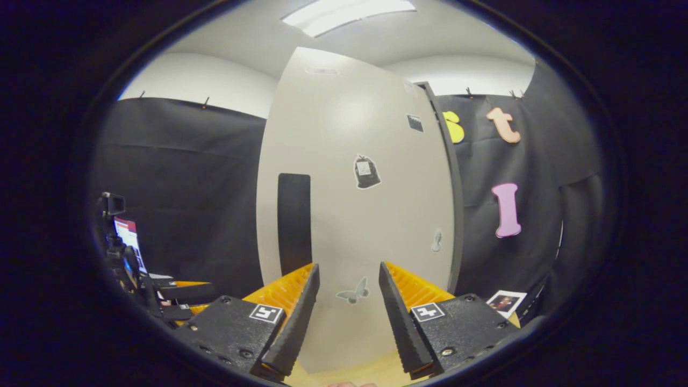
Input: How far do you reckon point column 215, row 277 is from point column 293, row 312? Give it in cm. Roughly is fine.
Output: 53 centimetres
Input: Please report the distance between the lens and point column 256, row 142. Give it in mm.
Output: 533 millimetres
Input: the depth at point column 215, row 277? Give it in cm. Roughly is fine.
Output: 37 centimetres
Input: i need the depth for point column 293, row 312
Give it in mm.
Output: 68 millimetres
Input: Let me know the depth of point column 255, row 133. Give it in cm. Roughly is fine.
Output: 52 centimetres
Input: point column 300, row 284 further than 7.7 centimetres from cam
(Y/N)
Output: Y
